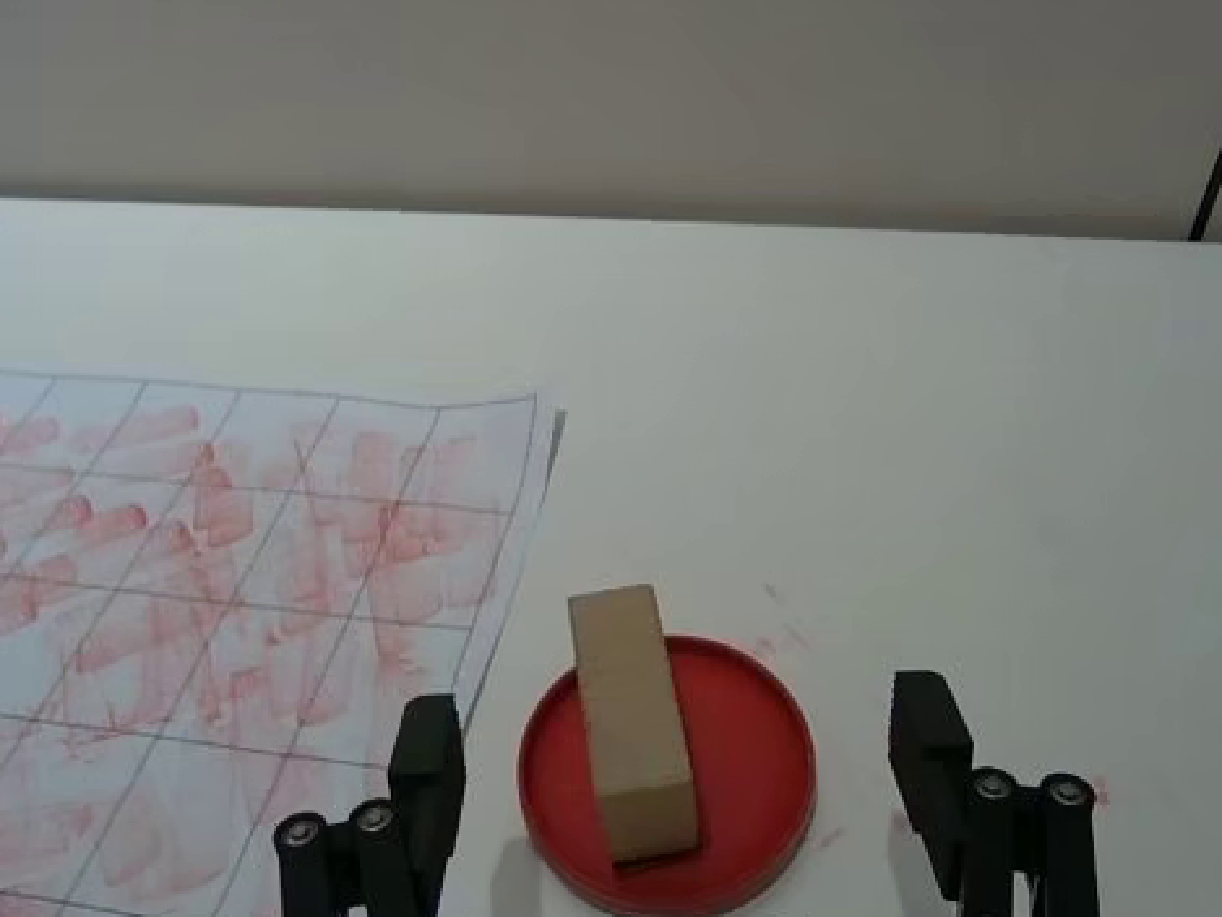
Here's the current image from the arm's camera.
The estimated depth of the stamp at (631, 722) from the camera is 20.2 cm.
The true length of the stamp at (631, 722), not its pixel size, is 5.6 cm.
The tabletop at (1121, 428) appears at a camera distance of 29.3 cm.
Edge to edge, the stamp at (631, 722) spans 1.8 cm.
